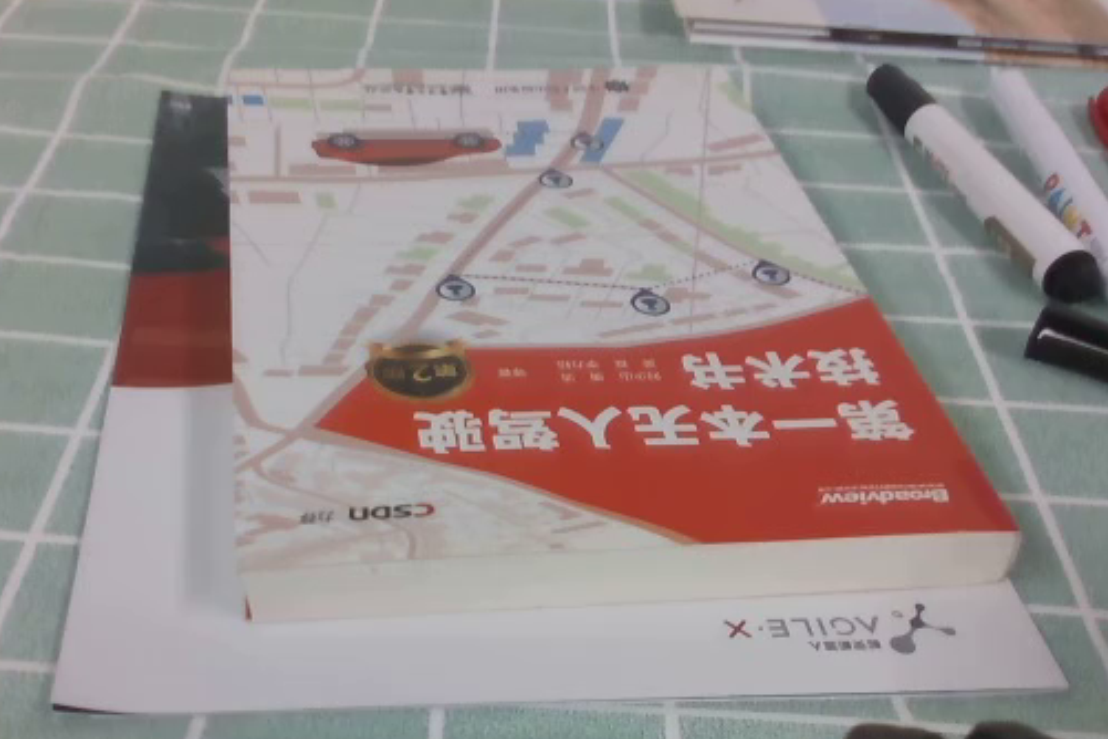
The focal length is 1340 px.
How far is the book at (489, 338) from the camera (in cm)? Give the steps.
Real span ≈ 18.2 cm
Endpoints: (234, 350), (884, 321)
Span in the image = sqrt((884 - 234)^2 + (350 - 321)^2) = 651 px
Distance from the camera = focal length * real span / span in the image = 1340 * 18.2 / 651 = 37.5 cm
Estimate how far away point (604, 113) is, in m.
0.488
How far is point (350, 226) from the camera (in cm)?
43.1
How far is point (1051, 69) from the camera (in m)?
0.539
